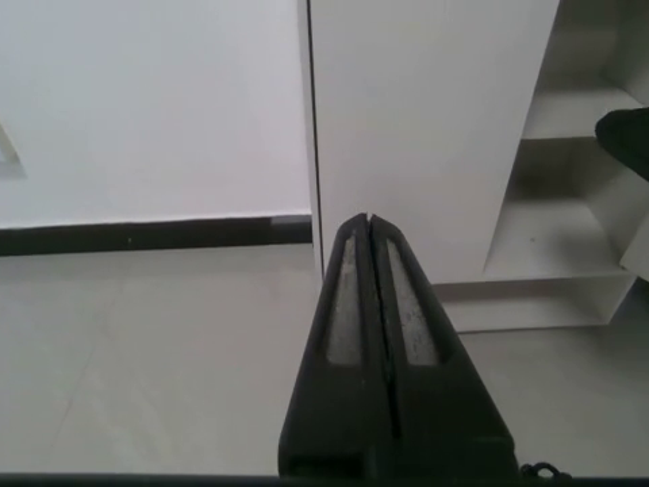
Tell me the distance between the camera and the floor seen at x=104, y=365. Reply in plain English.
The floor seen at x=104, y=365 sits about 63.2 cm away.
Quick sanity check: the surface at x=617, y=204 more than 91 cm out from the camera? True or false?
false
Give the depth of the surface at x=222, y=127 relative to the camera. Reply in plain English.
It's about 67.5 cm away.
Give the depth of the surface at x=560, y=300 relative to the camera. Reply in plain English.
Its depth is about 67.2 cm.
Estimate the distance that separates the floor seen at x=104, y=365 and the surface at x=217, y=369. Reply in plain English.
roughly 16.5 cm
